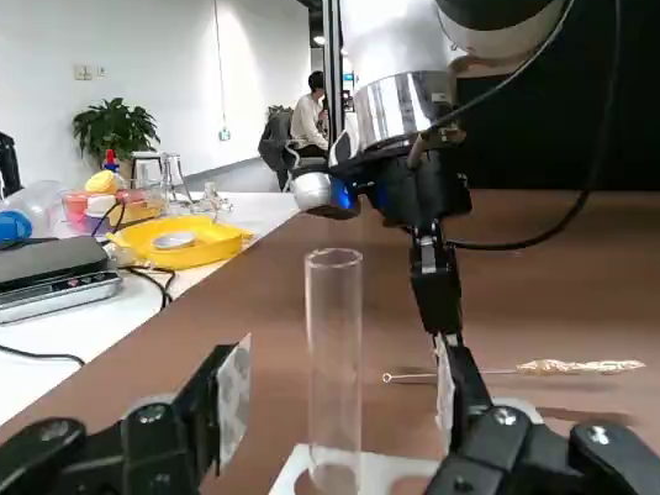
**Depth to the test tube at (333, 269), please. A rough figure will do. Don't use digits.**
Sixteen centimetres

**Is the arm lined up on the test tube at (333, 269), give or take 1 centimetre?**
No

